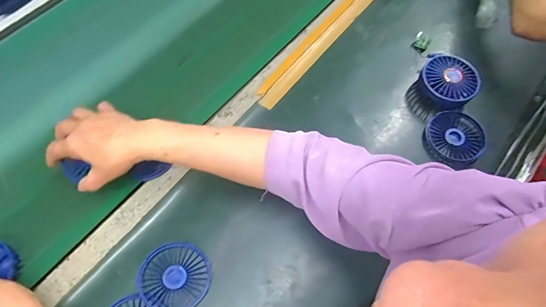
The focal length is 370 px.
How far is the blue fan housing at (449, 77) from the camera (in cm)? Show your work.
Opposite edges: (418, 81), (481, 81)
Real size ≈ 10.3 cm
Size in the image = 481 - 418 = 63 px
Distance from the camera = focal length × real size / size in the image = 370 × 10.3 / 63 = 60.5 cm
